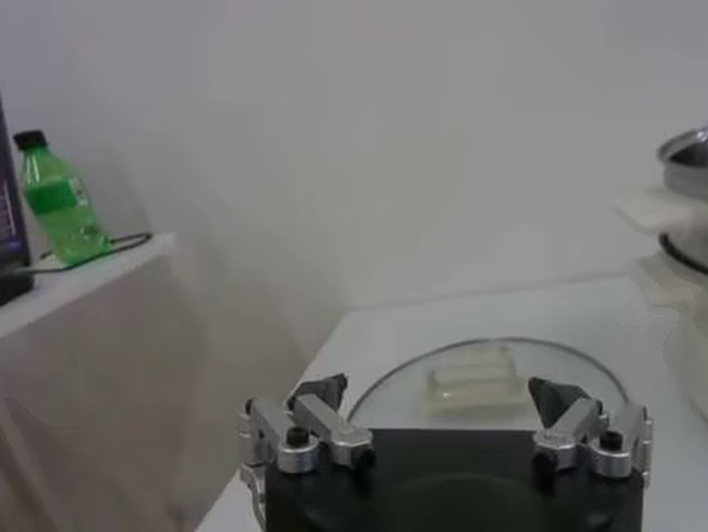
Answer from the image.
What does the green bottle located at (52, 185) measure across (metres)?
My estimate is 0.07 metres.
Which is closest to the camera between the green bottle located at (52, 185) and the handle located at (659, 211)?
The handle sits closer.
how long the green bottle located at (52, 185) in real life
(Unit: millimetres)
I make the green bottle located at (52, 185) about 165 millimetres.
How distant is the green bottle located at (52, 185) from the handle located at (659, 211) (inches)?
~26 inches
